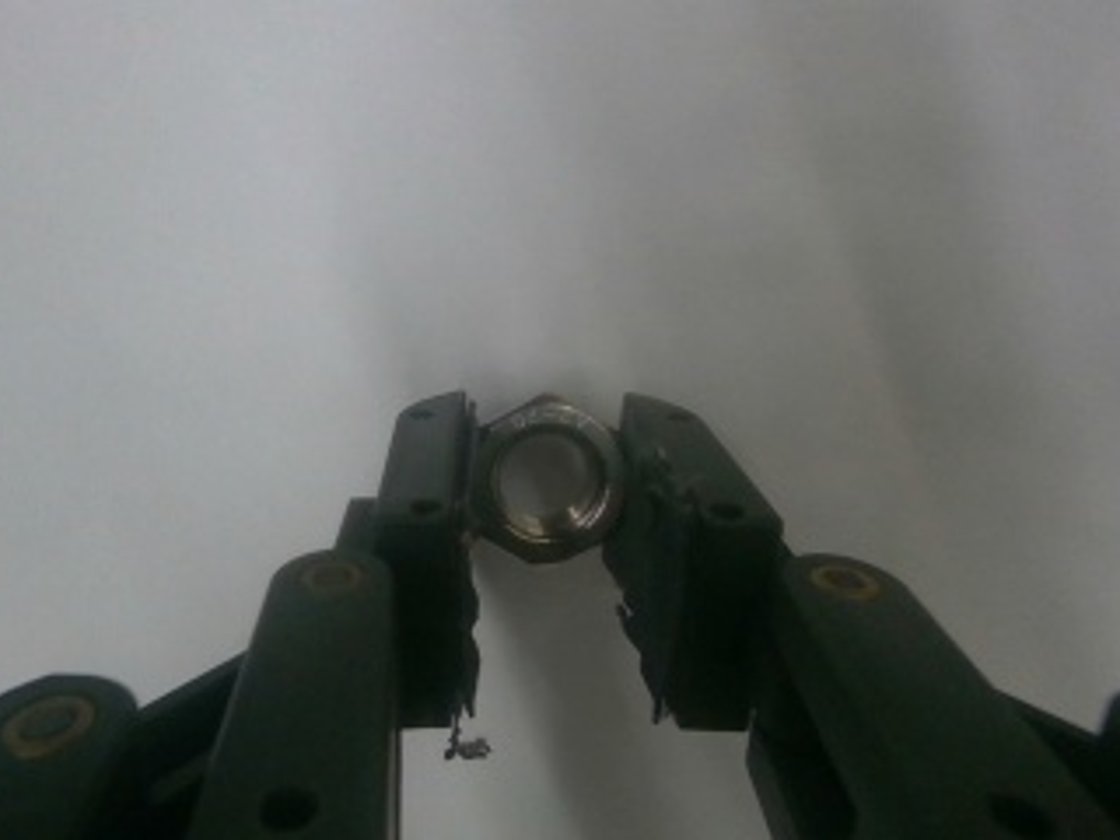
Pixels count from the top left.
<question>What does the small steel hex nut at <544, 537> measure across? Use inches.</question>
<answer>Looks like 0.7 inches.</answer>
